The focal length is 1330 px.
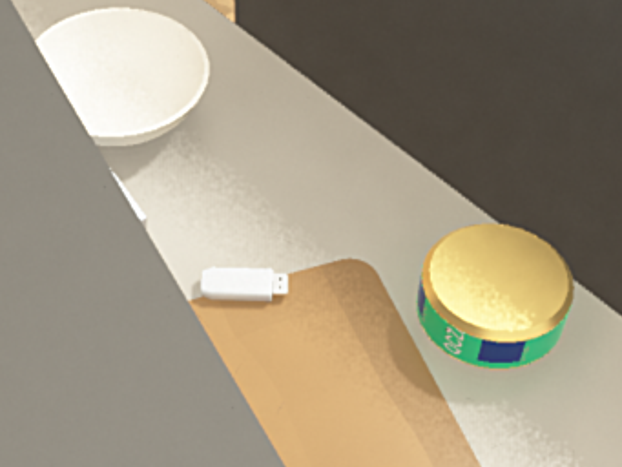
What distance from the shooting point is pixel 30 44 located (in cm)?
41.5

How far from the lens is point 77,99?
0.88m

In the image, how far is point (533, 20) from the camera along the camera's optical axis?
91.1 cm

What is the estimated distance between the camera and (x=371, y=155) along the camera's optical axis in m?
0.86

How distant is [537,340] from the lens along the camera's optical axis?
0.74m

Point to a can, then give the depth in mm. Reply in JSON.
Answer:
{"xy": [495, 296], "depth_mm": 747}

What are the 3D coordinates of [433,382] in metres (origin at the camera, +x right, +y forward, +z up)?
(0.068, 0.749, -0.083)

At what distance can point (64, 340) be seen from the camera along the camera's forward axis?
342 mm

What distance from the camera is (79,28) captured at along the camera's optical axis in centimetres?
88.8

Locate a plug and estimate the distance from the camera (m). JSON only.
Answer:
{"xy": [243, 283], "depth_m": 0.777}

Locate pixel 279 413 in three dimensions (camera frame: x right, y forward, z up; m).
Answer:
(-0.017, 0.729, -0.099)

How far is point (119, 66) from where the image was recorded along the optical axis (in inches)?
35.35
